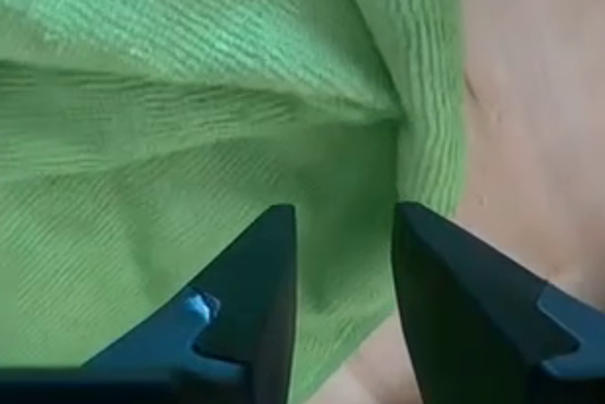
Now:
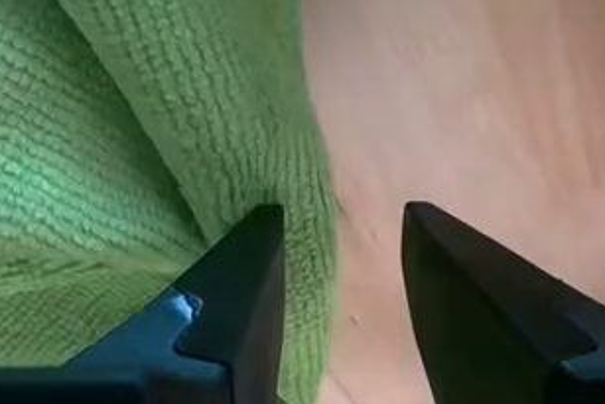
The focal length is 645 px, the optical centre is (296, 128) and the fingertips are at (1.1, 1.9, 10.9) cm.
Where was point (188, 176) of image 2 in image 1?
[379, 29]
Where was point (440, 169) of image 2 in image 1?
[560, 64]
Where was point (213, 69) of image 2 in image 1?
out of view
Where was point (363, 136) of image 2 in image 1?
[496, 32]
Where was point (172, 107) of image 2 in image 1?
out of view
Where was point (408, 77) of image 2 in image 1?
out of view
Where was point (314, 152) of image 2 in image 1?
[454, 43]
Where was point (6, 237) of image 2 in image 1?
[251, 69]
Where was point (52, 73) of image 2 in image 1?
out of view
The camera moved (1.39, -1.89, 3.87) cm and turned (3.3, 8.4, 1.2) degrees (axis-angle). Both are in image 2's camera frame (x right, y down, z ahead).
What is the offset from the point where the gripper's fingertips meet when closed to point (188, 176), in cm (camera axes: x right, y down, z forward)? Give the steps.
Match in image 1: (379, 29)
Lens distortion: small
Corrected for the turn = (379, 29) rotated by (-3.3, -8.4, -1.2) degrees = (282, 67)
Parallax in y = 67 - 176 = -109 px
Pixels from centre = 67 - 128 = -61 px
Depth = (focal length · move down - pixels from centre · move ahead) / parallax = (645 · (-1.89) - (-61) · 3.87) / (-109) = (-1219.05 - (-236.07)) / (-109) = -982.98 / (-109) = 9.0 cm
Right of the camera = (x - centre x) · depth / focal length = (188 - 296) · 9.0 / 645 = -1.5 cm
Down from the camera = (y - centre y) · depth / focal length = (176 - 128) · 9.0 / 645 = 0.7 cm
From the fingertips = (right, down, depth) - fingertips = (-1.5, 0.7, 9.0) - (1.1, 1.9, 10.9) = (-2.6, -1.2, -1.9) cm
If I closed now, would that point be between the fingertips? maybe
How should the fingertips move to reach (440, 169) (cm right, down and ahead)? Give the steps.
Match in image 1: (560, 64)
Lens distortion: small
Corrected for the turn = (560, 64) rotated by (-3.3, -8.4, -1.2) degrees = (453, 99)
Parallax in y = 99 - 169 = -70 px
Pixels from centre = 99 - 128 = -29 px
Depth = (focal length · move down - pixels from centre · move ahead) / parallax = (645 · (-1.89) - (-29) · 3.87) / (-70) = (-1219.05 - (-112.23)) / (-70) = -1106.82 / (-70) = 15.8 cm
Right of the camera = (x - centre x) · depth / focal length = (440 - 296) · 15.8 / 645 = 3.5 cm
Down from the camera = (y - centre y) · depth / focal length = (169 - 128) · 15.8 / 645 = 1.0 cm
From the fingertips = (right, down, depth) - fingertips = (3.5, 1.0, 15.8) - (1.1, 1.9, 10.9) = (2.4, -0.9, 4.9) cm
If I closed now, would that point be between the fingertips? no
